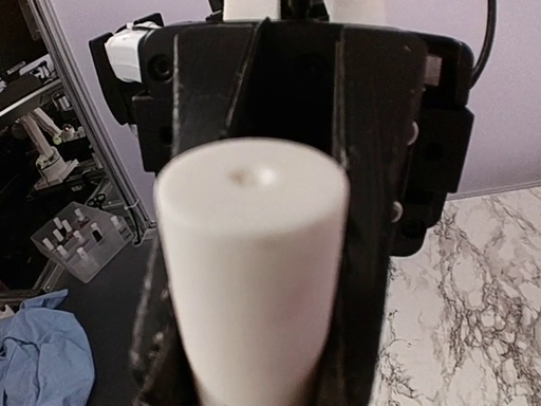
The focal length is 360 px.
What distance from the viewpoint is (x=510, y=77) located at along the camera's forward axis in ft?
1.960

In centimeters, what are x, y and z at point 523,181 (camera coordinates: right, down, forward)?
(60.4, -5.4, 72.7)

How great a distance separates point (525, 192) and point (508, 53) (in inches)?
11.41

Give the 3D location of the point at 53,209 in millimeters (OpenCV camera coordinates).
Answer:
(-845, 24, 1251)

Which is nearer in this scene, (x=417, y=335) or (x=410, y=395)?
(x=410, y=395)

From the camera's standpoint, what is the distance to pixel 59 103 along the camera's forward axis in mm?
870

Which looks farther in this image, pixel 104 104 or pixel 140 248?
pixel 140 248

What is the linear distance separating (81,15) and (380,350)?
2.531 ft

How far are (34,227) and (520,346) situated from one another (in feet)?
10.174

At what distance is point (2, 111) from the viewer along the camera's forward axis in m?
0.731

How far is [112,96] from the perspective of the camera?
15.31 inches

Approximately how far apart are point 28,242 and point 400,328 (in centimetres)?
281.8

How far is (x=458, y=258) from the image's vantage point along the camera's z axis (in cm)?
57.0

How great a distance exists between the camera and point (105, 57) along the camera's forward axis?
1.177 ft

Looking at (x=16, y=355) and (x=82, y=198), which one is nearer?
(x=16, y=355)

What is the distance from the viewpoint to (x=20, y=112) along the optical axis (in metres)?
0.784

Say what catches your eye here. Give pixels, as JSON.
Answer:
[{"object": "cap", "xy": [252, 278]}]

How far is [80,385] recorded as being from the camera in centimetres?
48.5
